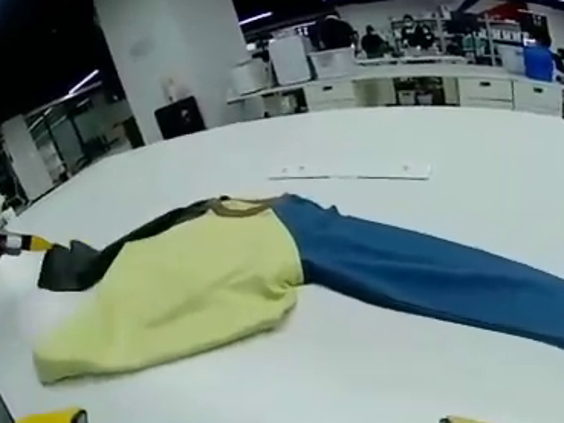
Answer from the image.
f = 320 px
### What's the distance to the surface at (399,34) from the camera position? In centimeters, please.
About 491.6 centimeters.

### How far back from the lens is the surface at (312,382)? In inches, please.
About 8.0 inches.

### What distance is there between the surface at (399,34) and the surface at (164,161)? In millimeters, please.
About 5548 millimeters.

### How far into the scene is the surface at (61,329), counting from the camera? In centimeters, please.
About 28.6 centimeters.

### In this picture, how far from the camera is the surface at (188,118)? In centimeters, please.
About 257.4 centimeters.

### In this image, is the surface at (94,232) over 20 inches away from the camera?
Yes.

